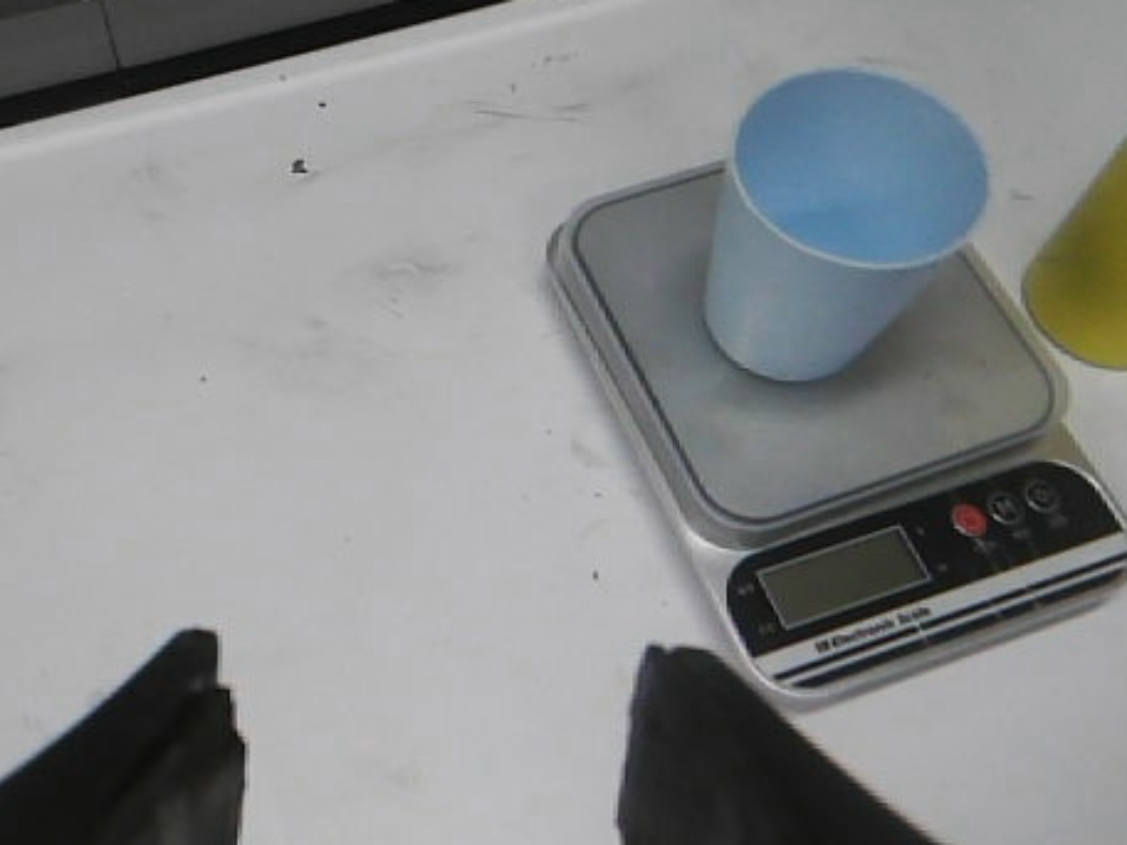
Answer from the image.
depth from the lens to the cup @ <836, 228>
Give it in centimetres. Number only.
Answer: 39.7
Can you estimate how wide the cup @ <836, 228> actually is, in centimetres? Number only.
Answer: 7.0
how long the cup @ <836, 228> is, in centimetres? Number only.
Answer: 10.0
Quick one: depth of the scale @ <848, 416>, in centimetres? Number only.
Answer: 41.2
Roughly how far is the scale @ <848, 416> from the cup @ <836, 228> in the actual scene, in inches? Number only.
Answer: 2.5
